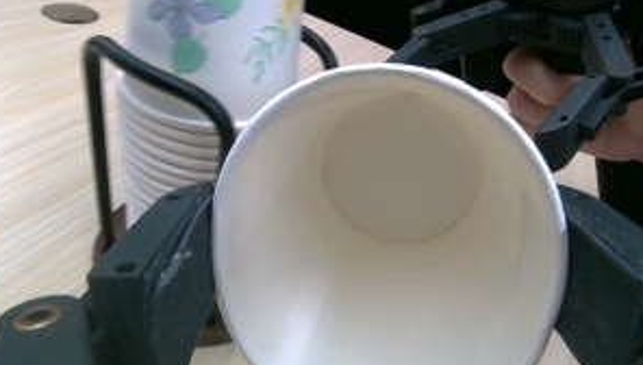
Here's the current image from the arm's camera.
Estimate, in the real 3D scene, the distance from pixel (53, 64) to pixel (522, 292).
400 millimeters
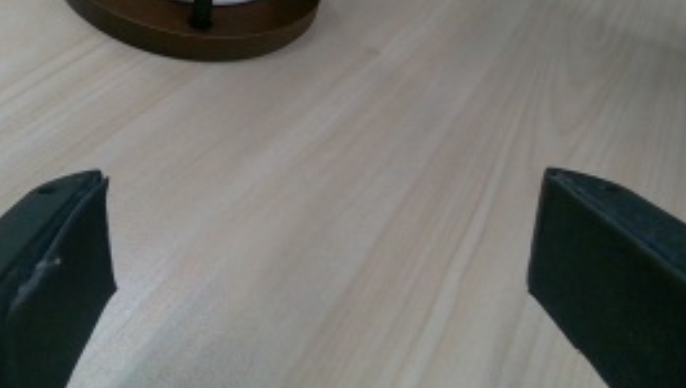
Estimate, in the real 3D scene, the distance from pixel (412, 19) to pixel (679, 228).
201 millimeters
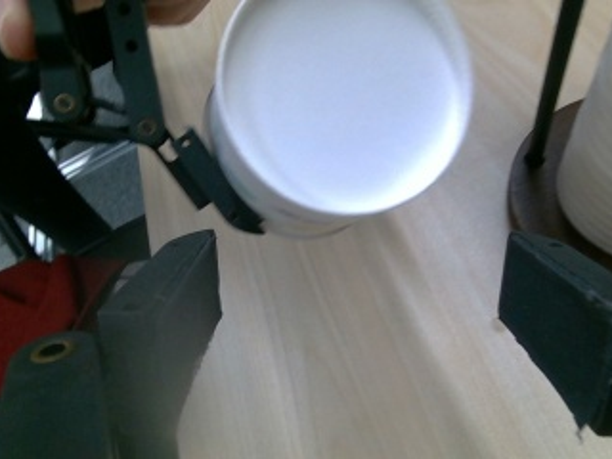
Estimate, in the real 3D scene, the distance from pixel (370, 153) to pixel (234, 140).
30 millimeters
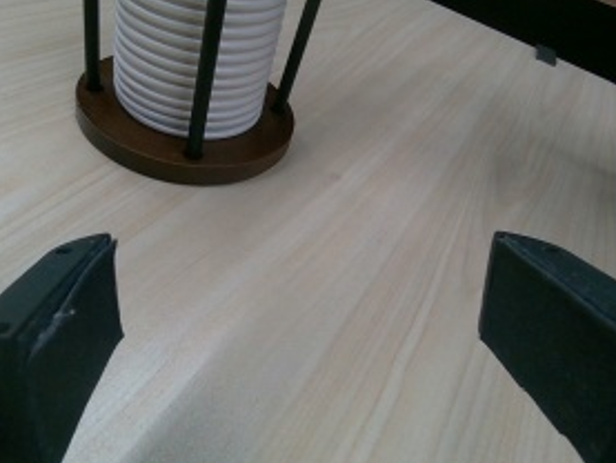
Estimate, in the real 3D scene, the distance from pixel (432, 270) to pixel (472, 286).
19 millimeters
